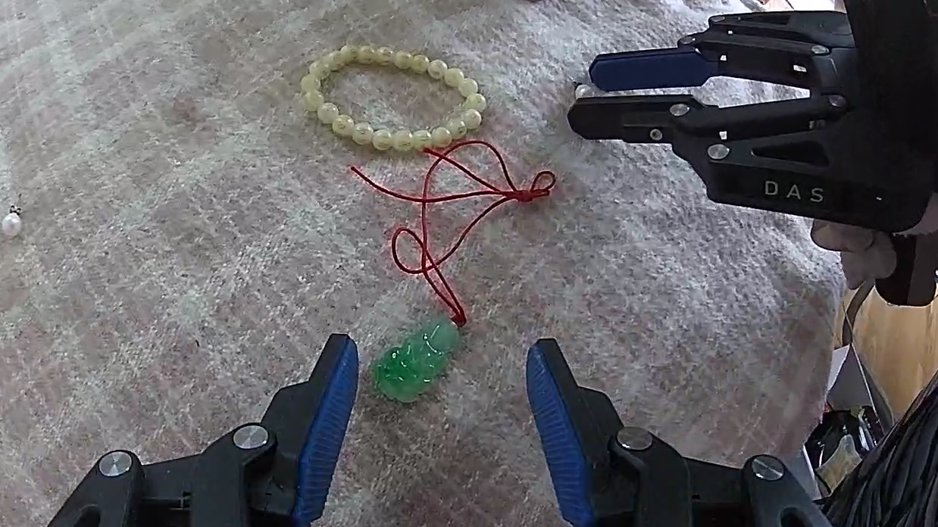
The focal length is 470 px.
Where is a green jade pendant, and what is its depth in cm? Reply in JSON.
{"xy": [404, 372], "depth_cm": 14.2}
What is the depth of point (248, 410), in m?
0.13
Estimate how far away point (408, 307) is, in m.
0.15
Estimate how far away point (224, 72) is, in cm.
17.1
